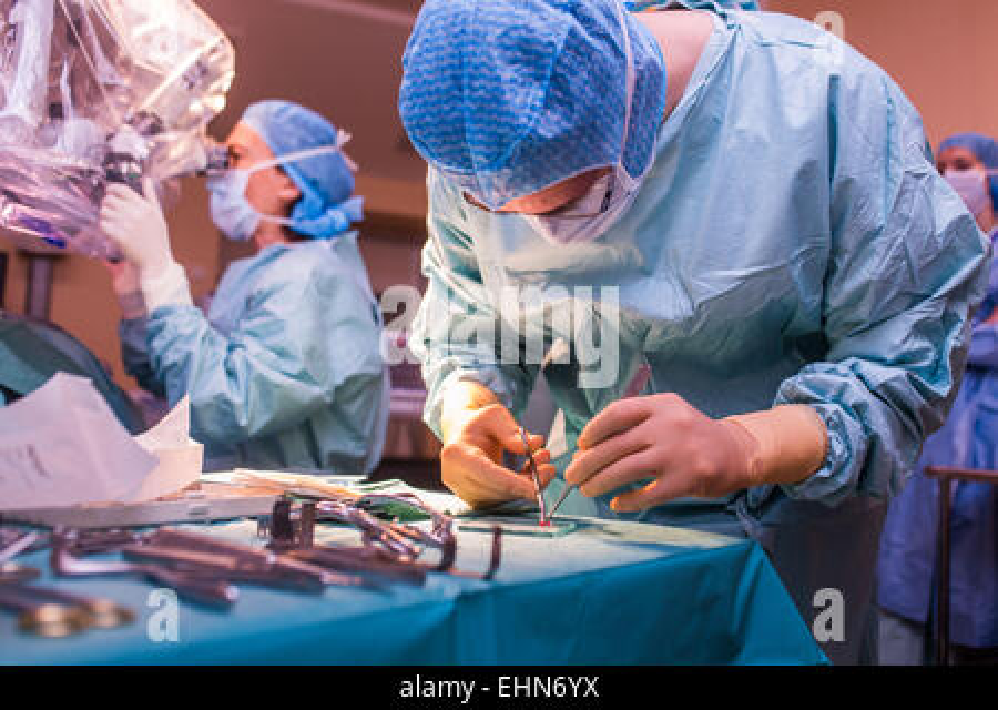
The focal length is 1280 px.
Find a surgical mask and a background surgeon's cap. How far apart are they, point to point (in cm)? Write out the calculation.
Surgical mask: at (238, 203), depth ≈ 222.4 cm
Background surgeon's cap: at (309, 171), depth ≈ 223.2 cm
Offset in the image plane ≈ 13.4 cm
Depth offset = 223.2 − 222.4 = 0.8 cm
Distance = √(offset in the image plane² + depth offset²) = √(13.4² + 0.8²) = 13.4 cm
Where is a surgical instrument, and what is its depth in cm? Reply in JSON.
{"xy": [145, 571], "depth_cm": 101.5}
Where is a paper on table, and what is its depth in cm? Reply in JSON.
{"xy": [169, 455], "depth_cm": 121.4}
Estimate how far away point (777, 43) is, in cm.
139.5
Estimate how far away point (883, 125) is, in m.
1.356
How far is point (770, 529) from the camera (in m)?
1.398
